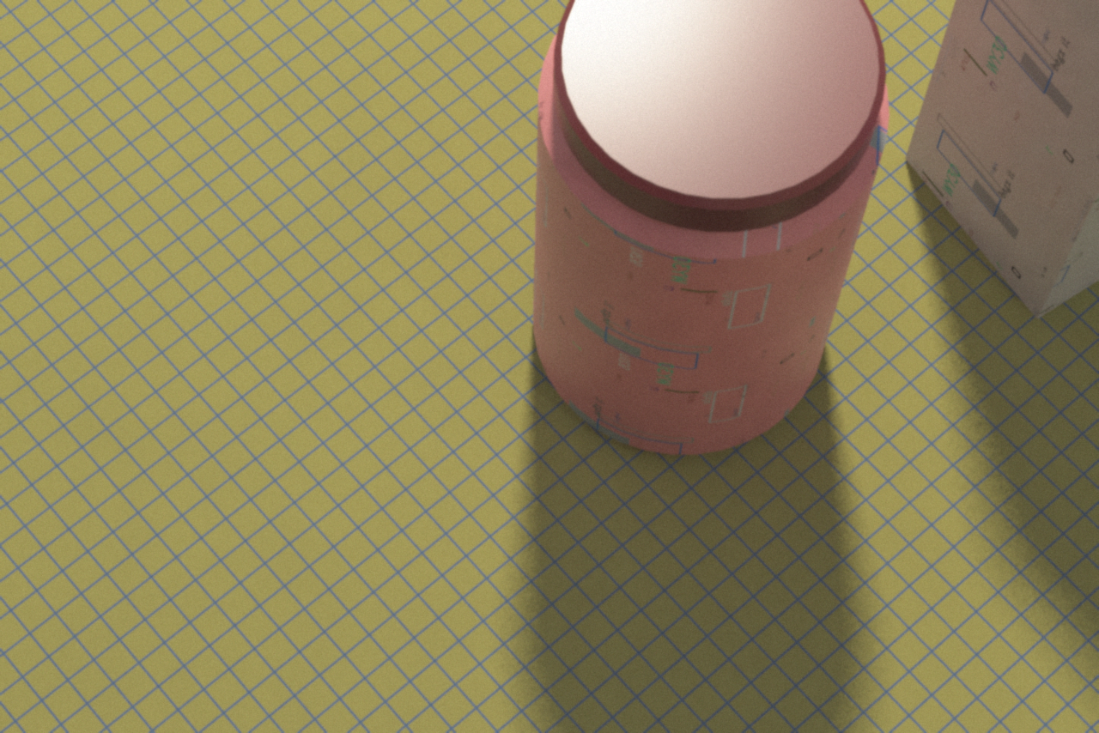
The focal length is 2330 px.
Q: How long would a straight line from the jar seen at <700, 208> to point <634, 384> be in inches?
A: 3.9
Q: How far back from the lens is point <1000, 134> in inches?
A: 25.3
Q: The jar seen at <700, 208> — depth in inches?
A: 20.9
Q: What's the range from the camera to point <639, 33> in inches?
A: 21.5
